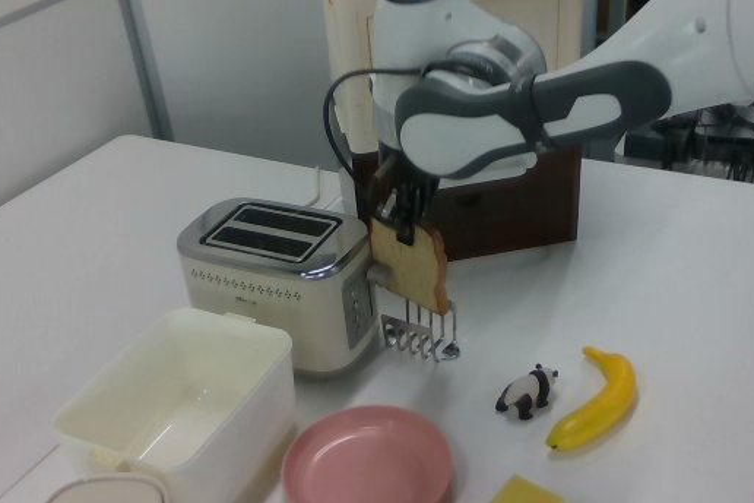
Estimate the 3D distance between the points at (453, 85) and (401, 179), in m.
0.223
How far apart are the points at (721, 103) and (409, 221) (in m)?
0.445
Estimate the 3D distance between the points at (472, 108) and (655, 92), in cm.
15.6
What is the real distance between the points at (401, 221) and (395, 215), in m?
0.024
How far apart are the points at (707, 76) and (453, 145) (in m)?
0.221
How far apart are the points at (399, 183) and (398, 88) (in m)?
0.138
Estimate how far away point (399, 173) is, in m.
1.006
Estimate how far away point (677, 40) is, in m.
0.688
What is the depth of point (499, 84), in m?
0.822
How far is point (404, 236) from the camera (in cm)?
111.5
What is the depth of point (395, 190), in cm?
103.0
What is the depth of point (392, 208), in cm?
102.9
